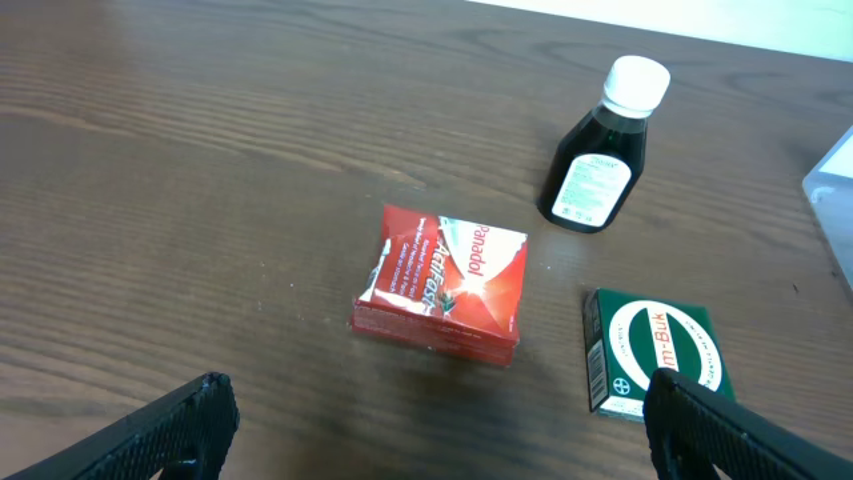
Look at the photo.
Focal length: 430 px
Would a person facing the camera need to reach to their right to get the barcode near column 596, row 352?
No.
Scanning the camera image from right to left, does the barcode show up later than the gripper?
No.
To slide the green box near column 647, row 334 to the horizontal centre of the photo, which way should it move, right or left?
Left.
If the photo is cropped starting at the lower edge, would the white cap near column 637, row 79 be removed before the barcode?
No.
